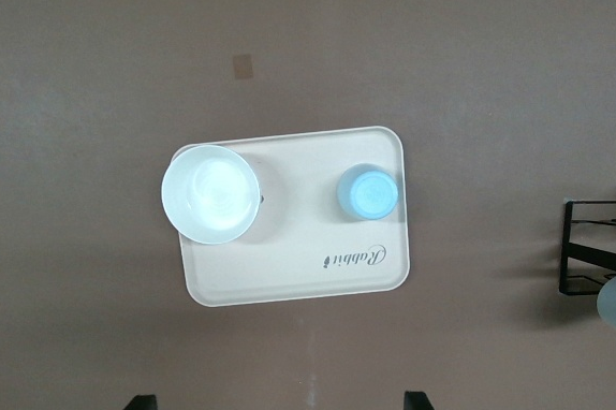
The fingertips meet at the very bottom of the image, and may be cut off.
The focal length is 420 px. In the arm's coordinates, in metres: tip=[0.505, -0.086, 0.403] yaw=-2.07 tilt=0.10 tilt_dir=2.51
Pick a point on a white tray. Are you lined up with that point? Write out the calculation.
White tray: pixel (302, 232)
Going straight down, the gripper lands at: (305, 233)
Gap right in the image ≈ -0.005 m
Gap up in the image ≈ 0.002 m
Image right, in the arm's axes = (cos(yaw), sin(yaw)) = (cos(-2.07), sin(-2.07)) = (-0.479, -0.878)
Image up, in the arm's axes = (-sin(yaw), cos(yaw)) = (0.878, -0.479)
Move = gap right × image right + gap up × image up = -0.005 × (-0.479, -0.878) + 0.002 × (0.878, -0.479) = (0.004, 0.003) m
New position = tip + move = (0.505, -0.086) + (0.004, 0.003) = (0.509, -0.083) m
Length of the move = √(0.004² + 0.003²) = 0.005 m
Lined up (within 0.02 m)? 0.005 < 0.02, so yes
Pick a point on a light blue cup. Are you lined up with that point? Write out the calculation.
Light blue cup: pixel (366, 190)
Going straight down, the gripper lands at: (305, 233)
Gap right in the image ≈ 0.072 m
Gap up in the image ≈ 0.063 m
Image right, in the arm's axes = (cos(yaw), sin(yaw)) = (cos(-2.07), sin(-2.07)) = (-0.479, -0.878)
Image up, in the arm's axes = (-sin(yaw), cos(yaw)) = (0.878, -0.479)
Move = gap right × image right + gap up × image up = 0.072 × (-0.479, -0.878) + 0.063 × (0.878, -0.479) = (0.021, -0.093) m
New position = tip + move = (0.505, -0.086) + (0.021, -0.093) = (0.526, -0.179) m
Length of the move = √(0.021² + (-0.093)²) = 0.095 m
Lined up (within 0.02 m)? 0.095 ≥ 0.02, so no
